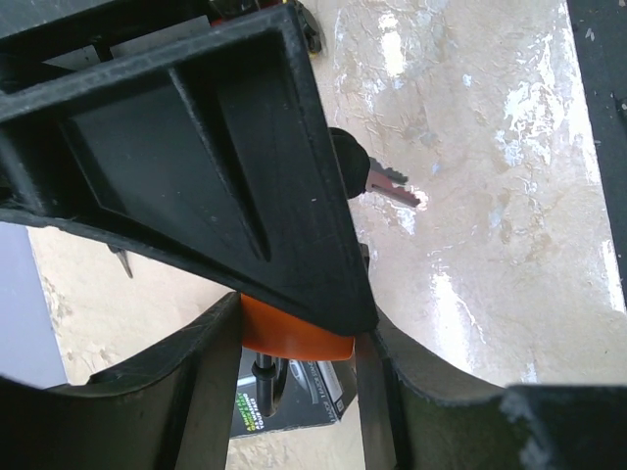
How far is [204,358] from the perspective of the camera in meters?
0.09

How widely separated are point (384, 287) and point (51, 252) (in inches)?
19.30

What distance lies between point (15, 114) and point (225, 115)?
0.04 meters

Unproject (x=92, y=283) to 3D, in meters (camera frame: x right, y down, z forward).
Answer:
(-0.310, 0.062, 0.517)

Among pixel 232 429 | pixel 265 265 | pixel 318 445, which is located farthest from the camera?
pixel 318 445

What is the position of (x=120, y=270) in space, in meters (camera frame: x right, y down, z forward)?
(-0.258, 0.042, 0.490)

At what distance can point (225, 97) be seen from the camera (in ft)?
0.25

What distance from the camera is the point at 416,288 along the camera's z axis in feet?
1.08

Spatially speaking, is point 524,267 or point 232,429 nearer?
point 524,267

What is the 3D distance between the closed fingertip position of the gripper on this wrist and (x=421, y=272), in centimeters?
20.2

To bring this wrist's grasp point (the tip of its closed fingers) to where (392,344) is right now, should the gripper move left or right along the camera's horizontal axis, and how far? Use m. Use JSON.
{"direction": "right", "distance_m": 0.026}

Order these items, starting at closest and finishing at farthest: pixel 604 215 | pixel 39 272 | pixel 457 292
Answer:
pixel 604 215 → pixel 457 292 → pixel 39 272

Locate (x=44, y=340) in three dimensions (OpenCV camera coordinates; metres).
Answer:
(-0.410, 0.152, 0.562)

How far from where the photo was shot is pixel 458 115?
29.7 cm

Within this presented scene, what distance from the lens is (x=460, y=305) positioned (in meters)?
0.32

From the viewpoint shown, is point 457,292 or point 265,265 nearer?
point 265,265

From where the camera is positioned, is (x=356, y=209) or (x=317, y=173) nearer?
(x=317, y=173)

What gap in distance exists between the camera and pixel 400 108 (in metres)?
0.32

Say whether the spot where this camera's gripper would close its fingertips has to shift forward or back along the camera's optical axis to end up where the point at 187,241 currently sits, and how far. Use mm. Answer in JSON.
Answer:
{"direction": "back", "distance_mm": 56}

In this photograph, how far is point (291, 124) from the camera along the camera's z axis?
0.259 ft

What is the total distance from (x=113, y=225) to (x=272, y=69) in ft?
0.16

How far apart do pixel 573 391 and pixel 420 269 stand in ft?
0.99

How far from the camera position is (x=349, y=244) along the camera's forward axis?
0.09m

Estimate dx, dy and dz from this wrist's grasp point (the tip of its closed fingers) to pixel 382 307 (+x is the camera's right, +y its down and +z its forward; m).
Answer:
(0.065, 0.039, 0.198)

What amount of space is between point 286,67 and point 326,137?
0.01 meters

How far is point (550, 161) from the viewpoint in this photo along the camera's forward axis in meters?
0.28

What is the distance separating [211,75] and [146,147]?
2.1cm
